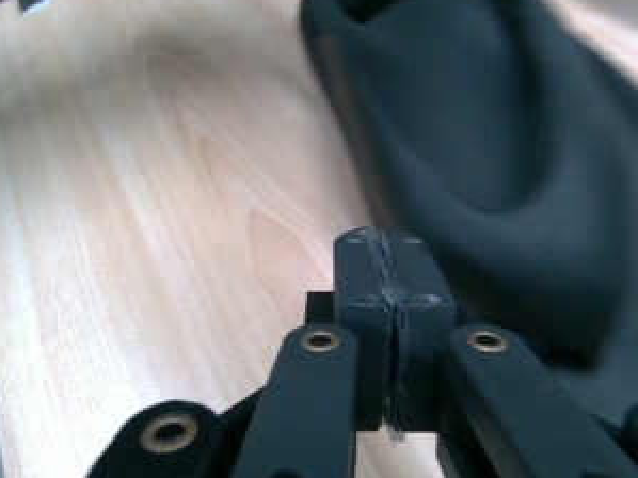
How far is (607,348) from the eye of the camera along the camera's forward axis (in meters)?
0.125

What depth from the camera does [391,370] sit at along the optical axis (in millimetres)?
81

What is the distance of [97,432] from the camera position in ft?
0.563

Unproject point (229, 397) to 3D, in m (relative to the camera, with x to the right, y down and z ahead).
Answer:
(-0.032, 0.057, 0.166)

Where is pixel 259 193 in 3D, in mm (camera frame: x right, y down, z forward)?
(-27, -21, 211)

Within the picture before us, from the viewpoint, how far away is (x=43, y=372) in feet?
0.625

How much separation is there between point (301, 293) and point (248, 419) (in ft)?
0.375

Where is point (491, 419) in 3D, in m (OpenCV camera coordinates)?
(0.021, 0.022, 0.055)

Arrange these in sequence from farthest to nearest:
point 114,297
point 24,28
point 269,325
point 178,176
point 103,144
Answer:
point 24,28 > point 103,144 > point 178,176 > point 114,297 > point 269,325

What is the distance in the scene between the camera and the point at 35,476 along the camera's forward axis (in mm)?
169

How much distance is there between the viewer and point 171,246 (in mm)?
207

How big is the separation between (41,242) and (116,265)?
0.049 m

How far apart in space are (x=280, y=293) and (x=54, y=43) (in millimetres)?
268

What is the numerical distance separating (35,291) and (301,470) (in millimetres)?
208

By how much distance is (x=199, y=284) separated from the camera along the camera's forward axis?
0.636 ft

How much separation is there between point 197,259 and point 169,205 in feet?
0.118

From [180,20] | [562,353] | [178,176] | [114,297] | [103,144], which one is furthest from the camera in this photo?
[180,20]

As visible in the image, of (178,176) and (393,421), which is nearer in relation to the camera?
(393,421)

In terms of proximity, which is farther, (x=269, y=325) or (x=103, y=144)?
(x=103, y=144)

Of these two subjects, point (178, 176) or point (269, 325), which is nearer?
point (269, 325)

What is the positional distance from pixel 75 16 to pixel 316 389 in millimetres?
371

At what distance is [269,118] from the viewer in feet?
0.770

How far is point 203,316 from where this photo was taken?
18.5cm
